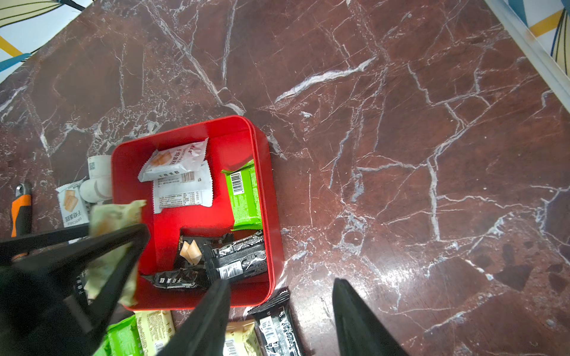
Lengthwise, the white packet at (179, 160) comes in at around 9.0 centimeters.
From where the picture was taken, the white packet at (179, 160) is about 25.6 centimeters away.
